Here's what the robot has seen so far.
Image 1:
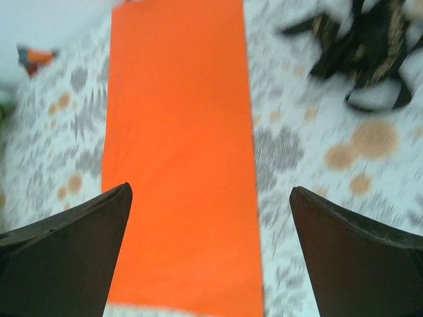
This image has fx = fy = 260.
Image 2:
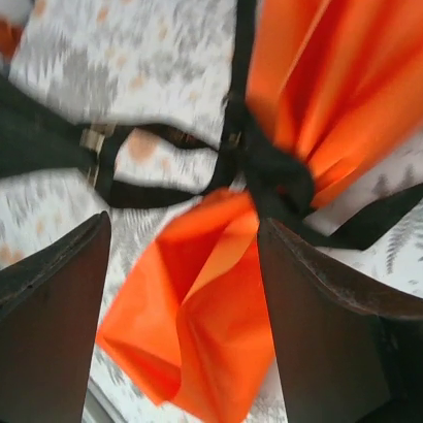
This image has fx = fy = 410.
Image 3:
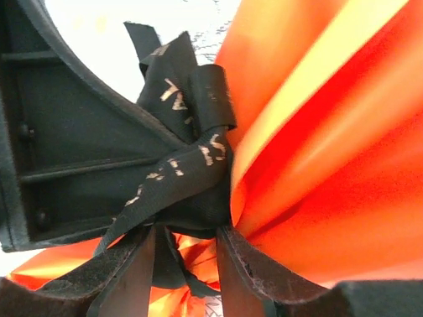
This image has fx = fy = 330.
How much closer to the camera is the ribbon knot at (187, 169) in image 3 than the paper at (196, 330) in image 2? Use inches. 6.2 inches
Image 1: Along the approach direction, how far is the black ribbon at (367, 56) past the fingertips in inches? ~7.6 inches
